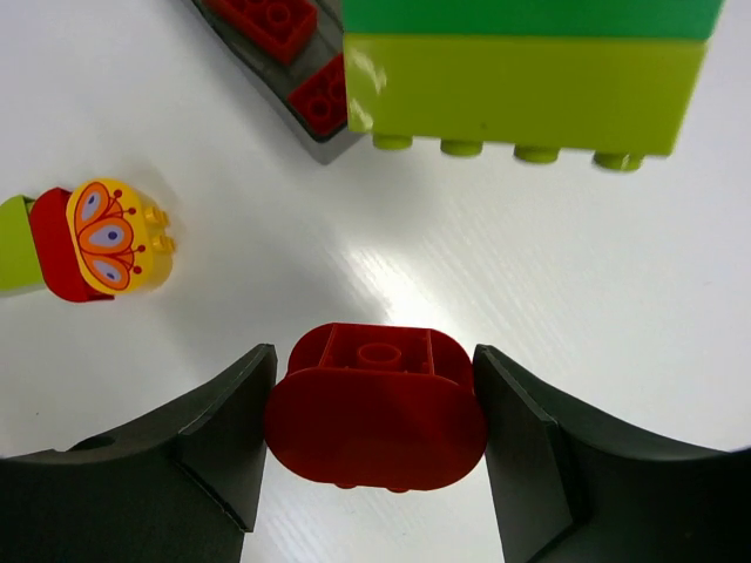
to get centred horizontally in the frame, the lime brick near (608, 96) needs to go left.
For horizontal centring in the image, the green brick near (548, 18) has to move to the left.
